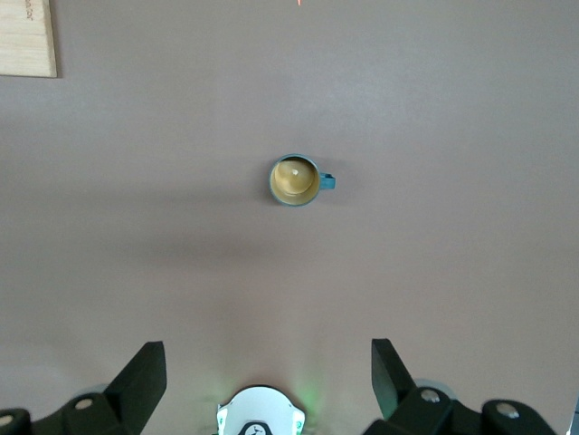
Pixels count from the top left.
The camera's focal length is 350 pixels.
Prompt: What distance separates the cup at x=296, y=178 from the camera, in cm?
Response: 62.7 centimeters

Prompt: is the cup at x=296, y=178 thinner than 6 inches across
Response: Yes

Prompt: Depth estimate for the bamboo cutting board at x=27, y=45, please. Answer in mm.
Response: 583 millimeters

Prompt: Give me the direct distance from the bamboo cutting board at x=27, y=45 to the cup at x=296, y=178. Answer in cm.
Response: 50.3 centimeters

